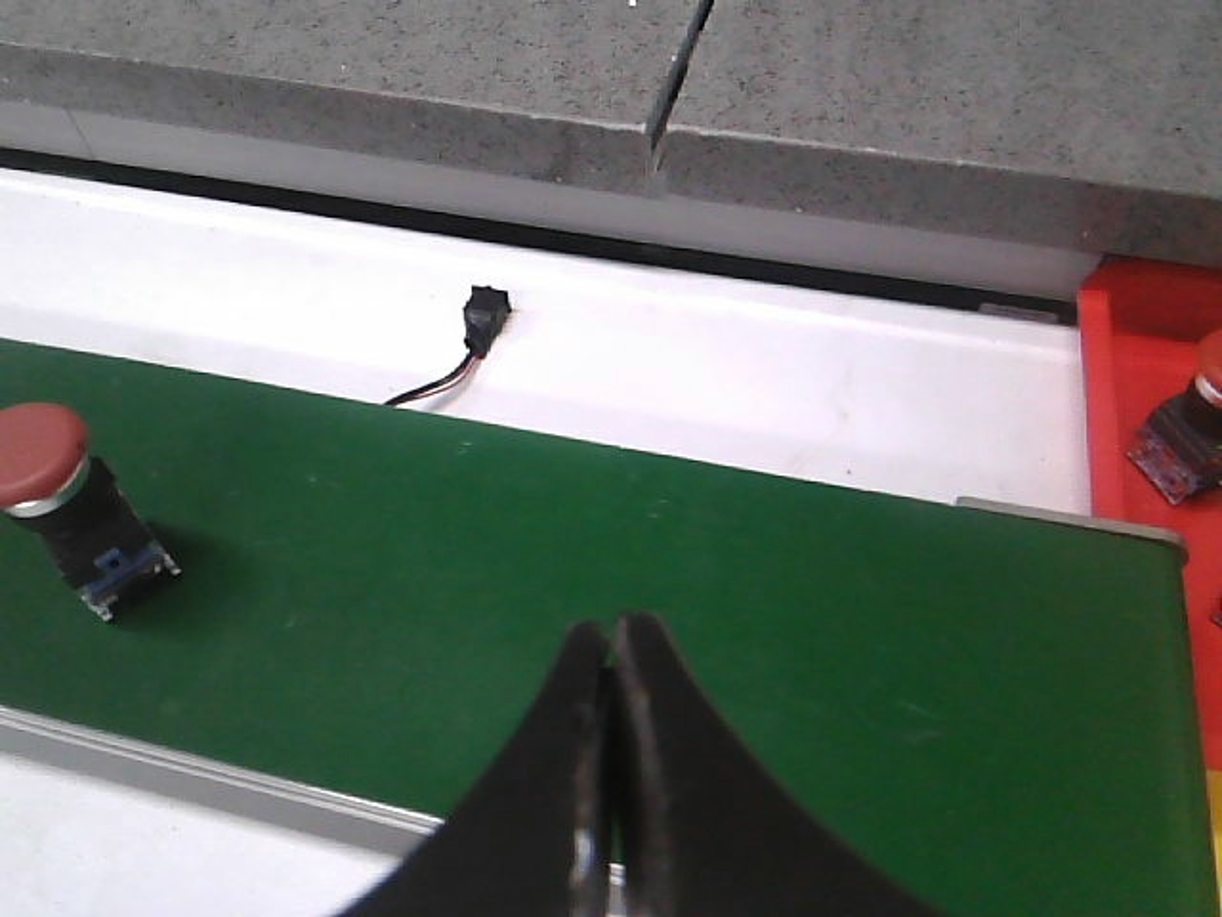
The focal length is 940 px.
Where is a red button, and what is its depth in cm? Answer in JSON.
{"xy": [44, 438], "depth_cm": 27.7}
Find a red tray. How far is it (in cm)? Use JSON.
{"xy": [1142, 310], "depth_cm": 45.7}
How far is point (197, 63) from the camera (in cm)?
49.2
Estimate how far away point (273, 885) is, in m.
0.340
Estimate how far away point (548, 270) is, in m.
0.523
